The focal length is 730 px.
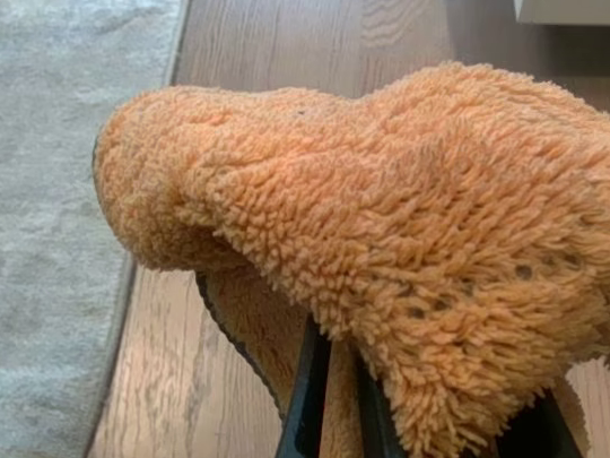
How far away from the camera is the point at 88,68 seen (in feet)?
3.561

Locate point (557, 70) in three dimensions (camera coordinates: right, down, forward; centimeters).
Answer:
(36.9, -23.2, 105.9)

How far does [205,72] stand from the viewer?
3.519 feet

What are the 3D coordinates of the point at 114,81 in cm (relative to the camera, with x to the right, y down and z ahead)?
(-27.9, -21.0, 107.0)

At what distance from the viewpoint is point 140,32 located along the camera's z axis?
1.124 m

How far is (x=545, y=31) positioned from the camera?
1108 millimetres

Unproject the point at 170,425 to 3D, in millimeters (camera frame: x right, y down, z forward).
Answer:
(-151, 218, 788)

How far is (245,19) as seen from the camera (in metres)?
1.137

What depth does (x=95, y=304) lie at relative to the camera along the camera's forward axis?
2.856 feet

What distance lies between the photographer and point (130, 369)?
0.827 meters

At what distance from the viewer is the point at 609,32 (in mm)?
1104

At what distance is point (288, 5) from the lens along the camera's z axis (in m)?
1.151

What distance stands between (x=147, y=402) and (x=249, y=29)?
0.598 meters
